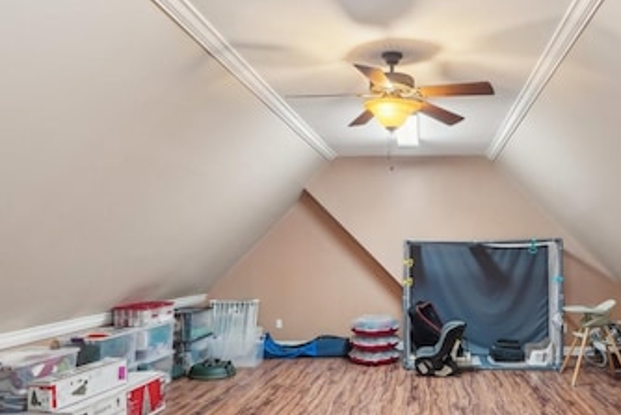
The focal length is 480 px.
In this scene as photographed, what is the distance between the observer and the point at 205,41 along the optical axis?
2993 millimetres

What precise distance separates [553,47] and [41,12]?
259 centimetres

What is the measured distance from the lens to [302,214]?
22.4ft

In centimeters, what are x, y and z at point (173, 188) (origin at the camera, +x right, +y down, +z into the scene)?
(-102, -12, 408)

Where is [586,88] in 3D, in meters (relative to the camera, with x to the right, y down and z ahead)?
(1.77, -0.76, 2.82)

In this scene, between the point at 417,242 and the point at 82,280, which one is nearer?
the point at 82,280

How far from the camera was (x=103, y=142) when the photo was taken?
307 centimetres

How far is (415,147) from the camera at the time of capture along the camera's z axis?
564cm

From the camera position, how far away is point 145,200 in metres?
3.90

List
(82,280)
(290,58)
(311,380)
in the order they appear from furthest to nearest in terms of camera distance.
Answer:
(311,380) → (82,280) → (290,58)

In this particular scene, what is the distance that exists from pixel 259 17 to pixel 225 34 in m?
0.28

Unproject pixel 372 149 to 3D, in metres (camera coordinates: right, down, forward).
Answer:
(0.81, -0.68, 5.84)

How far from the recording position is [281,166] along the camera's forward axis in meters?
5.29

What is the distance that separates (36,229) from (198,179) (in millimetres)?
1285

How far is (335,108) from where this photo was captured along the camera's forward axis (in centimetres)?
435

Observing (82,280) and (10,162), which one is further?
(82,280)

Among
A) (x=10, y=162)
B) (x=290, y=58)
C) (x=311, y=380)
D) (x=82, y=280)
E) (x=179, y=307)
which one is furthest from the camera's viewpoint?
(x=179, y=307)

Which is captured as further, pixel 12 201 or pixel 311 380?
pixel 311 380

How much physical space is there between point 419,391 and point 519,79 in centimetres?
307

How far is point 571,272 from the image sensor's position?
18.7 ft

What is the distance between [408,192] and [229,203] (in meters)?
2.34

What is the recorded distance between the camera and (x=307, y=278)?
669 cm

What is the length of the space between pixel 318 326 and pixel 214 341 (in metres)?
1.36
